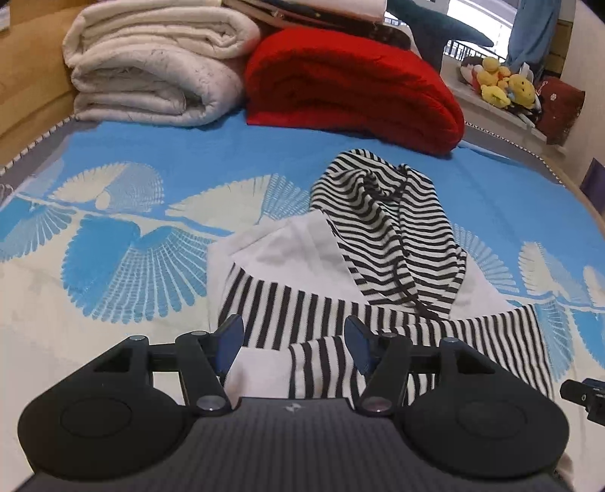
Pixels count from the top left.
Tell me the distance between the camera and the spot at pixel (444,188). 54.8 centimetres.
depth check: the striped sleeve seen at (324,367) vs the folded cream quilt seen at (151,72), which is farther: The folded cream quilt.
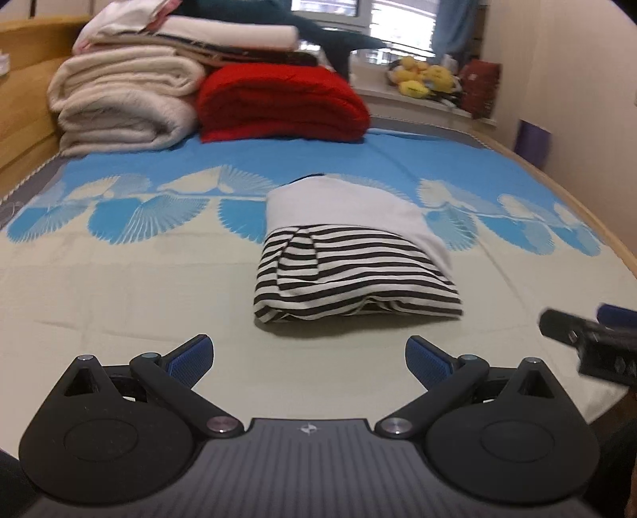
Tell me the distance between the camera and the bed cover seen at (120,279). 37.4 centimetres.
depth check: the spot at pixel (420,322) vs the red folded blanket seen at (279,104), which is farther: The red folded blanket seen at (279,104).
